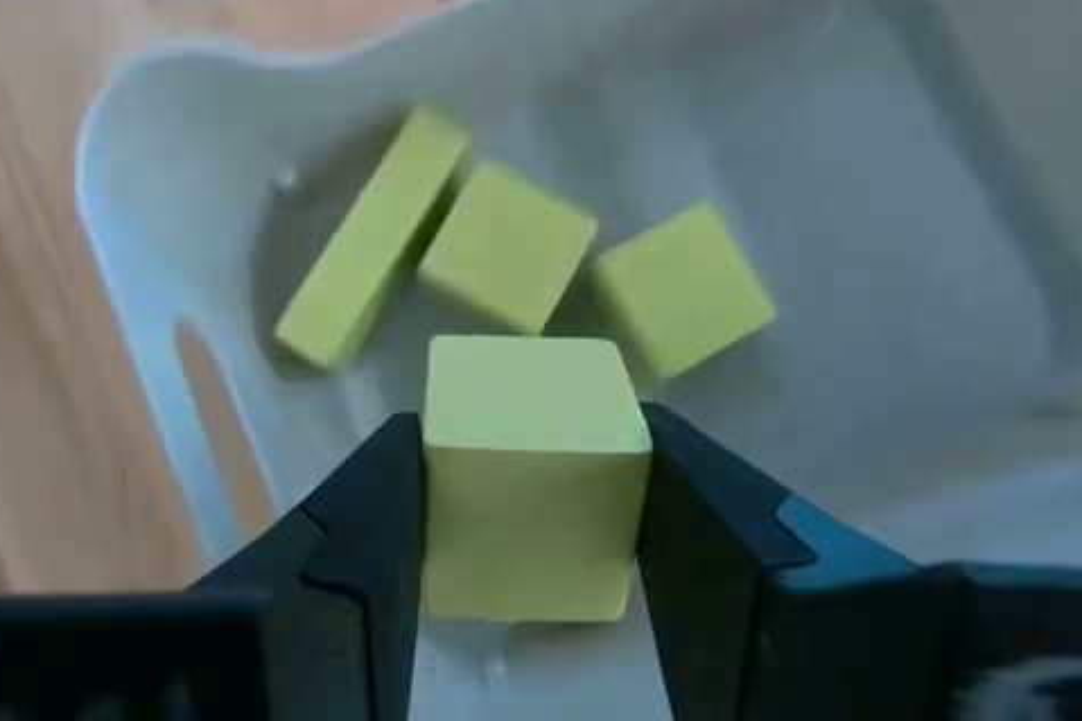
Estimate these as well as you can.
Input: A point further along the ray from the yellow-green cube seen at (534, 426) past the yellow-green rectangular block seen at (328, 317) lies on which side of the yellow-green rectangular block seen at (328, 317), right or left?
Output: left
Input: Does the yellow-green rectangular block seen at (328, 317) lie within pixel columns width / 2 to width?
Output: no
Input: If a portrait-mode effect kept the foreground crisp and blurred the background, which of the yellow-green cube seen at (534, 426) or the yellow-green rectangular block seen at (328, 317) would end up sharper?
Output: the yellow-green cube
Input: Adding atmospheric haze in post, where far objects fade toward gray, which of the yellow-green rectangular block seen at (328, 317) or the yellow-green cube seen at (534, 426) would keep more of its original color?
Output: the yellow-green cube
